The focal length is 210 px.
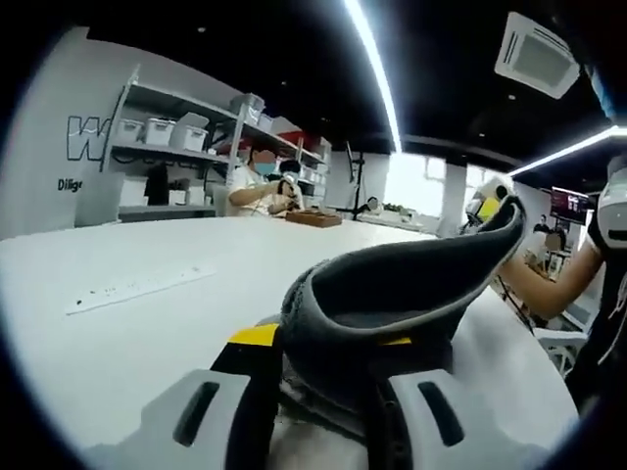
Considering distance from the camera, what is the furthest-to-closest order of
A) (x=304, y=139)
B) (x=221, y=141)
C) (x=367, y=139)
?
1. (x=367, y=139)
2. (x=304, y=139)
3. (x=221, y=141)

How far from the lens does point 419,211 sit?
5285 mm

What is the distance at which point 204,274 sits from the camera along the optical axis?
12.27 inches

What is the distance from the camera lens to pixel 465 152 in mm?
4080

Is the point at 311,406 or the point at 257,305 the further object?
the point at 257,305

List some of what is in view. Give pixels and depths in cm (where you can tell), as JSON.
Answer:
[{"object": "grey towel", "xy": [392, 294]}, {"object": "small wooden tray", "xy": [314, 219], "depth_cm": 114.3}, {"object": "long white power strip", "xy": [137, 287]}, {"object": "white bench", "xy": [118, 323]}]

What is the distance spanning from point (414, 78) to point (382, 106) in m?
1.06

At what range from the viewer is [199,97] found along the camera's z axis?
203.5 centimetres

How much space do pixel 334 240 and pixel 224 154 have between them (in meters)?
2.58

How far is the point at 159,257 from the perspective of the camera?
0.33 metres

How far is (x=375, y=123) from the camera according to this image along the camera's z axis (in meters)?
4.14

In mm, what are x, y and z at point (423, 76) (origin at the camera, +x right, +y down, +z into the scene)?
(1592, -2361, 2108)

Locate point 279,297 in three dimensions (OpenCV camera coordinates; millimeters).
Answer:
(-55, 91, 291)

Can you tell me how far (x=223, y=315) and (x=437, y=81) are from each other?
3.63 m

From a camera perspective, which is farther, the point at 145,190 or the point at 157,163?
the point at 157,163

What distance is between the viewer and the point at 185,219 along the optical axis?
2.564 ft

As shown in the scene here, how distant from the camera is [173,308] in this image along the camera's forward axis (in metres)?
0.20

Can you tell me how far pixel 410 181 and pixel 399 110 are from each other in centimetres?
241.5
